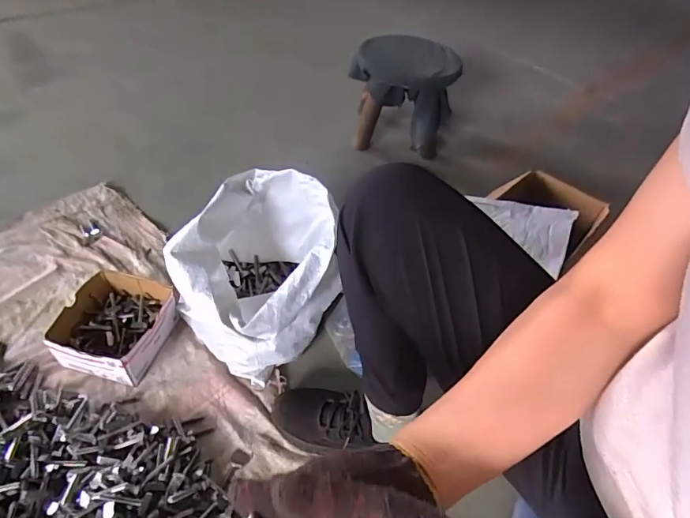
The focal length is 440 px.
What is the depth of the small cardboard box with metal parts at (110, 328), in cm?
70.7
